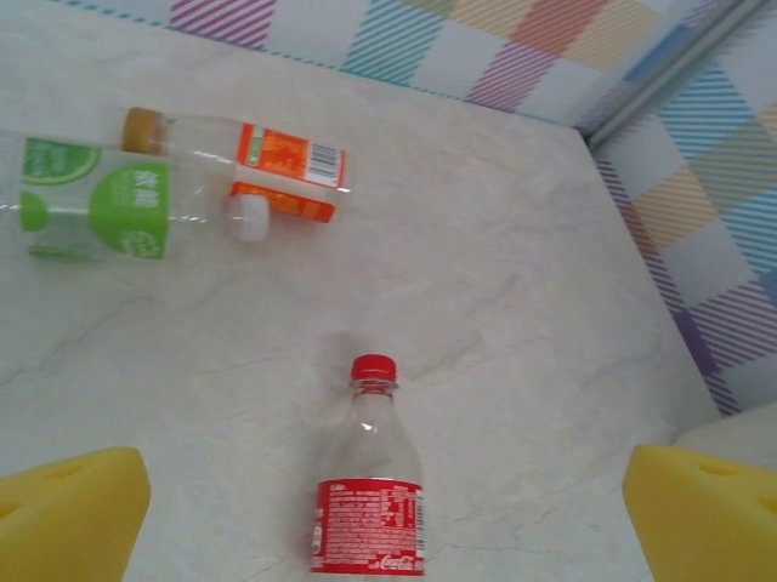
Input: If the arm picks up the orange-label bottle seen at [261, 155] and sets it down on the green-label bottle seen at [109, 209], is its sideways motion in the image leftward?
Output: Yes
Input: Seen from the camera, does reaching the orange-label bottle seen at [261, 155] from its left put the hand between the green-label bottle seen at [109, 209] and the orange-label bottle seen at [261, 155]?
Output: Yes
